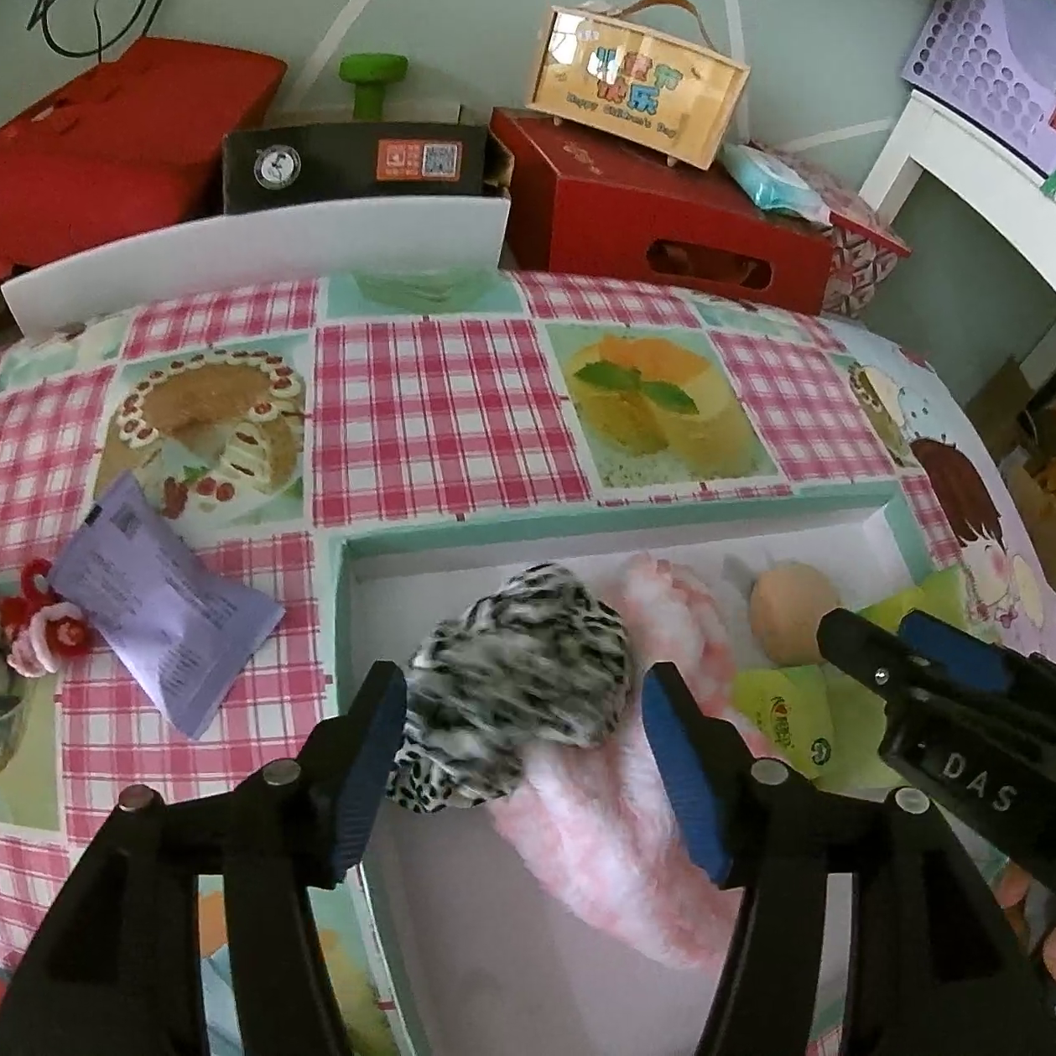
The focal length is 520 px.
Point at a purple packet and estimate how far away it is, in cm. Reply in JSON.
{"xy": [163, 602], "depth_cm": 15.5}
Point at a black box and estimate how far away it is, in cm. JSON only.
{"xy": [355, 162], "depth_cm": 25.4}
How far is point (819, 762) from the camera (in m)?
0.16
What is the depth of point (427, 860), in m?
0.15
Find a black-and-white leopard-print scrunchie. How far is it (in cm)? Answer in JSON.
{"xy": [513, 679], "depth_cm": 13.8}
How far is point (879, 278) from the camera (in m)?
0.51
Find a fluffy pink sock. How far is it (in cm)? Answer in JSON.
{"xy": [658, 855], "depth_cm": 12.2}
